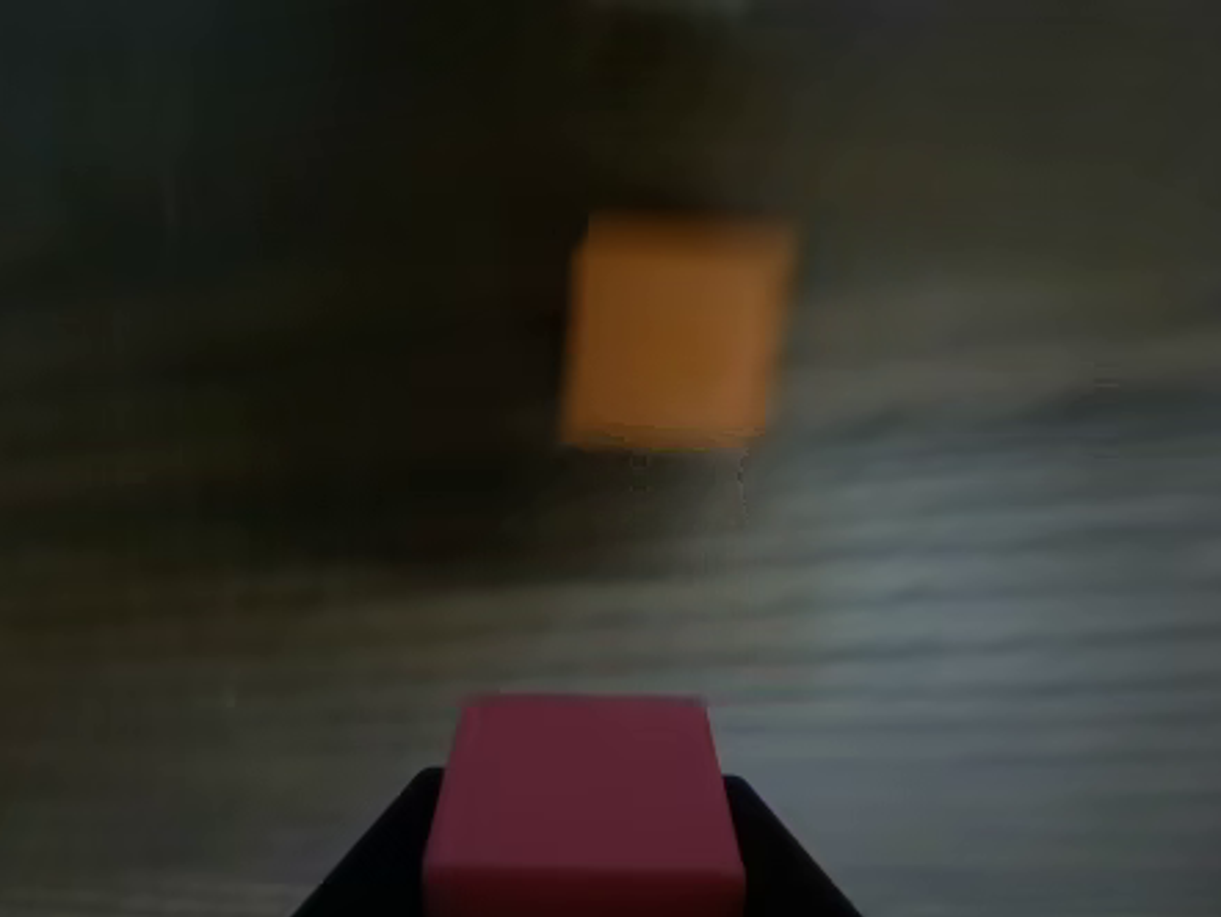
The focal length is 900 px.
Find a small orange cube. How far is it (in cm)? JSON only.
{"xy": [678, 307], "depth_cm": 12.3}
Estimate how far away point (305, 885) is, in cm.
17.6
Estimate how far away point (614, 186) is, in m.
0.14
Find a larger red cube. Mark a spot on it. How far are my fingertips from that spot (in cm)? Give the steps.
Where the fingertips would meet: pixel (570, 830), depth ≈ 9.6 cm
Larger red cube: pixel (578, 860), depth ≈ 7.2 cm
Forward = object depth − fingertip depth = 7.2 − 9.6 = -2.4 cm
Right of the fingertips ≈ 0.1 cm
Down from the fingertips ≈ -0.7 cm
Straight-line distance = √(forward² + right² + down²) = √((-2.4)² + 0.1² + (-0.7)²) = 2.5 cm
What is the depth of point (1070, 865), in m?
0.17
